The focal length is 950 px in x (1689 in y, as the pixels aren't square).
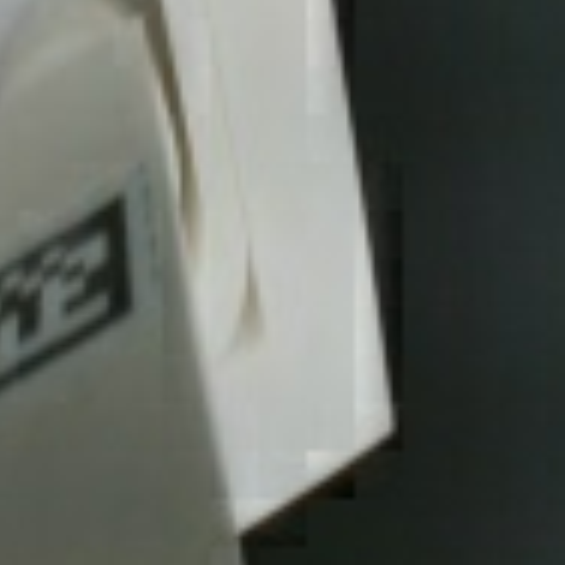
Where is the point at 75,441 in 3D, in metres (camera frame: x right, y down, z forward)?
(-0.018, 0.008, 0.080)

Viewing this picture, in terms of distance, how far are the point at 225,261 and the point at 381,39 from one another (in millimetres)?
49

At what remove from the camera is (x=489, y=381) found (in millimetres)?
221

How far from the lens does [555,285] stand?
21.9 centimetres

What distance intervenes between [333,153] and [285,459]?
3.4cm

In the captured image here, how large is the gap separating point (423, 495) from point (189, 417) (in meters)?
0.151

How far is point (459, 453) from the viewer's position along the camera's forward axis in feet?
0.730

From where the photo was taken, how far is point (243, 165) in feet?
0.550

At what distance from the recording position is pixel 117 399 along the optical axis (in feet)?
0.259

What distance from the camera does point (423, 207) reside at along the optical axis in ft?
0.683

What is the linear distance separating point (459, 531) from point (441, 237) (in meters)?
0.042

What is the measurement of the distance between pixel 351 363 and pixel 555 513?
0.247 feet

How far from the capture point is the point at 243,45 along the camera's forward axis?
16.3 cm

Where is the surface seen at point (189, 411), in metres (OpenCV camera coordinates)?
(-0.008, 0.006, 0.079)

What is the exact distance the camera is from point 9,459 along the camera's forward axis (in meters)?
0.082

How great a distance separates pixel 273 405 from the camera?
178mm

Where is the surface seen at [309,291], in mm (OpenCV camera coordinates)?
(5, 1, 175)
